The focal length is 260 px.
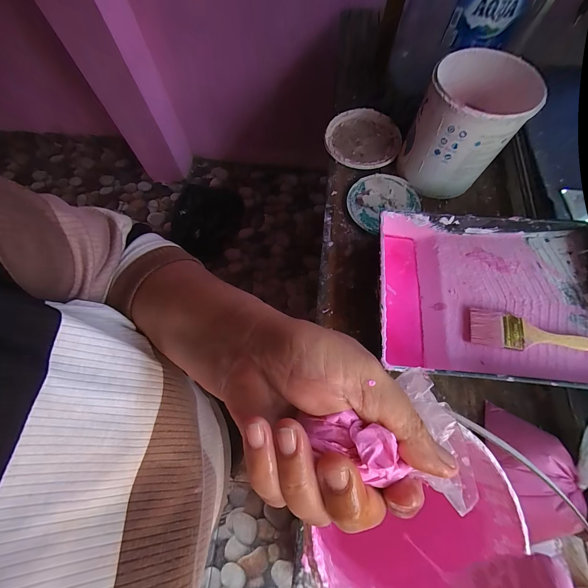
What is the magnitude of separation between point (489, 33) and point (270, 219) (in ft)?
3.056

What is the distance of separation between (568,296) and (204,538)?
583 mm

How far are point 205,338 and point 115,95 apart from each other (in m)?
1.256

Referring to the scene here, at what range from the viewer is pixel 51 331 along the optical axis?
0.493ft

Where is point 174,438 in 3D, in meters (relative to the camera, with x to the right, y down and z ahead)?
(-0.089, 0.108, 0.198)

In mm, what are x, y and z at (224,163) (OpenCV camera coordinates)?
(-358, -671, 1357)

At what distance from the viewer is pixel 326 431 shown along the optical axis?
0.122m

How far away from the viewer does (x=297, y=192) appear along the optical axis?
1.451 m

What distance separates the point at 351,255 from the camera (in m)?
0.509

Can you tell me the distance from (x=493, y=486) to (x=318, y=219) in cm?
115.4

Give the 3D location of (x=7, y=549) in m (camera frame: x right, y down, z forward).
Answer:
(-0.139, 0.124, 0.128)

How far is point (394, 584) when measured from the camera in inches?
10.83

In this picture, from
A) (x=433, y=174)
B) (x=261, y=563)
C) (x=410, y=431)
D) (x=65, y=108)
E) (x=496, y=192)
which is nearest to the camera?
(x=410, y=431)

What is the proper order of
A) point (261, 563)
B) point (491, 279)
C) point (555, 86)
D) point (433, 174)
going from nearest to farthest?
point (491, 279), point (433, 174), point (555, 86), point (261, 563)

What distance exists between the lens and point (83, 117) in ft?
3.743

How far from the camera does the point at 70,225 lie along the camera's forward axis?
0.196 m

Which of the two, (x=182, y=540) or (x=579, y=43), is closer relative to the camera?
(x=182, y=540)

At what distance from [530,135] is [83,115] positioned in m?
1.570

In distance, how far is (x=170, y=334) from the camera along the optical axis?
184 millimetres

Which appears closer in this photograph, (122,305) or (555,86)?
(122,305)

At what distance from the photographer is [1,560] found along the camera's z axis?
125 millimetres

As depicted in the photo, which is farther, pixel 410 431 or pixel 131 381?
pixel 131 381

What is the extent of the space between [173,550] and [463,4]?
2.798ft
